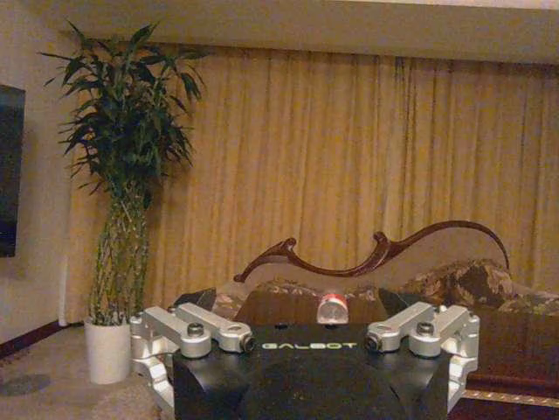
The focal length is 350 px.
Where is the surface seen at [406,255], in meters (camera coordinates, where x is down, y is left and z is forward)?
(0.254, -0.778, 2.114)

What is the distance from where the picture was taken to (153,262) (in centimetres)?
267.7

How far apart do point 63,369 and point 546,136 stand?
3.751 metres

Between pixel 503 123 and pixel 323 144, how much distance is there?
1405 mm

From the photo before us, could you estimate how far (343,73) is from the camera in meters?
2.673

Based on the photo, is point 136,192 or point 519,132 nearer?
point 136,192

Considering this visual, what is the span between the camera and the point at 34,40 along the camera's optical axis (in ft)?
7.435

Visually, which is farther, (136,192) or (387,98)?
(387,98)

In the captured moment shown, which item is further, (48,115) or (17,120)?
(48,115)

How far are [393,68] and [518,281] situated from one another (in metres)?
1.909

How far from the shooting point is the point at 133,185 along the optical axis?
2.031m

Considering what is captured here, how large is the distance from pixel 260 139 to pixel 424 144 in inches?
50.13

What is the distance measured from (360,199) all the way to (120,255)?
172.8cm

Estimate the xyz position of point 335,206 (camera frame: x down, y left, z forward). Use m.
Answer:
(-0.061, -0.428, 2.664)

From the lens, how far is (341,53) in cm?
267.0

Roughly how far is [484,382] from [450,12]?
2111 mm

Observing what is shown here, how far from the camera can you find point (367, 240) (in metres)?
2.638

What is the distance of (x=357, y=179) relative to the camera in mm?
2655

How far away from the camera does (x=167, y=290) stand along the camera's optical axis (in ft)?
8.806

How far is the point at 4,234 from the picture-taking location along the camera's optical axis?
185.2 cm

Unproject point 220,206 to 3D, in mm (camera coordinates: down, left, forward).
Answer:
(-61, 470, 2691)
